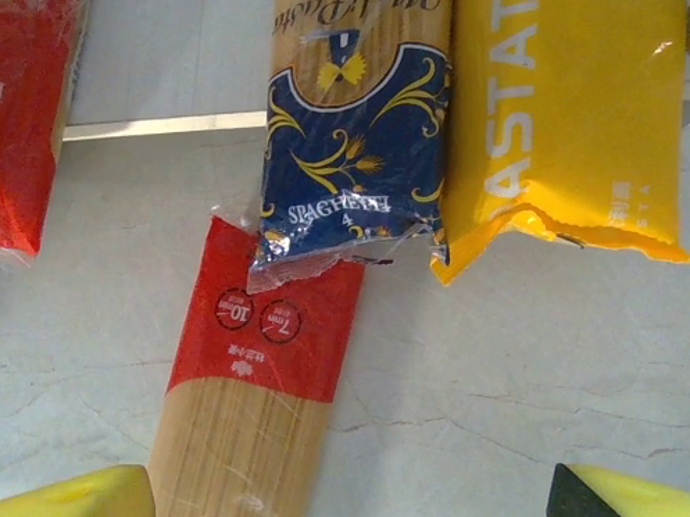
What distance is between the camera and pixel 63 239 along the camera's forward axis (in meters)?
0.331

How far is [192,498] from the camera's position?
0.827ft

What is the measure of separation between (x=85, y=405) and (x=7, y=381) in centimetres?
5.8

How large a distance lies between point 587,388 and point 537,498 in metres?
0.056

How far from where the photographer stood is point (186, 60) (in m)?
0.254

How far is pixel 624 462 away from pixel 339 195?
0.178 meters

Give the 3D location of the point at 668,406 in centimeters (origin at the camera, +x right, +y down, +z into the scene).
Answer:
(14.5, 6.6, 23.9)

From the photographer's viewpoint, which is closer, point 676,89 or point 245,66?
point 676,89

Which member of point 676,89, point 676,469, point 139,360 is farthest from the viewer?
point 139,360

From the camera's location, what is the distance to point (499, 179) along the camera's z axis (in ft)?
0.590

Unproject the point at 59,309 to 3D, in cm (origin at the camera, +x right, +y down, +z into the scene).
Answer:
(-17.2, 3.0, 32.4)

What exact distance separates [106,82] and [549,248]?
8.91 inches

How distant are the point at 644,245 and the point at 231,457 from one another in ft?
0.646

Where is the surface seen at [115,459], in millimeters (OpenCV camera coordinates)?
(-129, 112, 298)

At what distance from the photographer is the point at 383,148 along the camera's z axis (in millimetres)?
184

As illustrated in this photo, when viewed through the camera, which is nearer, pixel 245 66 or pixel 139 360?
pixel 245 66

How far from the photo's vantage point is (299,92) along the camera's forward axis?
20.2 centimetres

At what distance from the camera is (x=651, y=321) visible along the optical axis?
0.247m

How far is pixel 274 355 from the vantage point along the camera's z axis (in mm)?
260

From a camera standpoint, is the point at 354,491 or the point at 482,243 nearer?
the point at 482,243

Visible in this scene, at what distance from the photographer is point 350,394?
27.4 centimetres

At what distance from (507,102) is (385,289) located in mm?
122

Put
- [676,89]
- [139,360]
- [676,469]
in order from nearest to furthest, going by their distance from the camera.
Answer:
[676,89] → [676,469] → [139,360]
